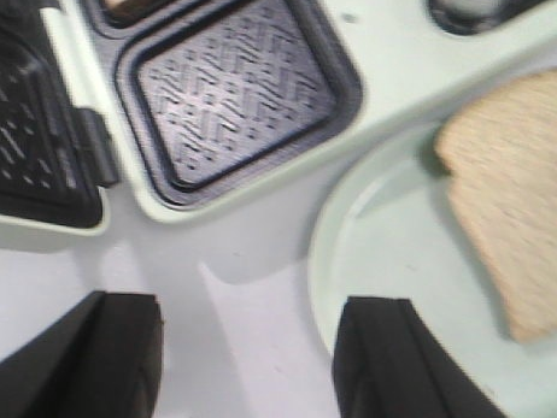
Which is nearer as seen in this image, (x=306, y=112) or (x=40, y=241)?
(x=40, y=241)

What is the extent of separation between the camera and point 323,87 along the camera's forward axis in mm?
334

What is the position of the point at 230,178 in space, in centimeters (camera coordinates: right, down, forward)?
(-2.7, -1.7, 33.1)

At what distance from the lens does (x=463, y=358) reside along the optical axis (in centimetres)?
34.3

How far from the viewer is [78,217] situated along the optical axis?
0.979 ft

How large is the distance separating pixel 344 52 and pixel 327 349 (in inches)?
6.96

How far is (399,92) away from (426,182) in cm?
6.8

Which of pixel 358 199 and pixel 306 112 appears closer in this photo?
pixel 306 112

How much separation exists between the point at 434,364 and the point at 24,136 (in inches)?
10.47

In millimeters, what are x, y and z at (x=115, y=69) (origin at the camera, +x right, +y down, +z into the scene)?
(-101, -87, 362)

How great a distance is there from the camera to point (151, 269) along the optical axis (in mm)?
398

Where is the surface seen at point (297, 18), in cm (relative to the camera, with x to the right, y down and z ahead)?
(1.1, -11.1, 34.4)

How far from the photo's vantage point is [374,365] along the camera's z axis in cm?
9.2

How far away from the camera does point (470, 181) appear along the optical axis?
0.345 metres

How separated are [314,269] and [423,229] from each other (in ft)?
0.233

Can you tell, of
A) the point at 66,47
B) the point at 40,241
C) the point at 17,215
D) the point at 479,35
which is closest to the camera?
the point at 17,215

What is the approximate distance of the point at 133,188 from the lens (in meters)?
0.344

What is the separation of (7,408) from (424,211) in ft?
1.044

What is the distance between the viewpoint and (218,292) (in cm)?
38.5

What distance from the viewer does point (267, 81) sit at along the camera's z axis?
1.122 feet

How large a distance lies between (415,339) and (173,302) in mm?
307

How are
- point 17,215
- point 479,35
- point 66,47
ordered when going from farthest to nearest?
1. point 66,47
2. point 479,35
3. point 17,215
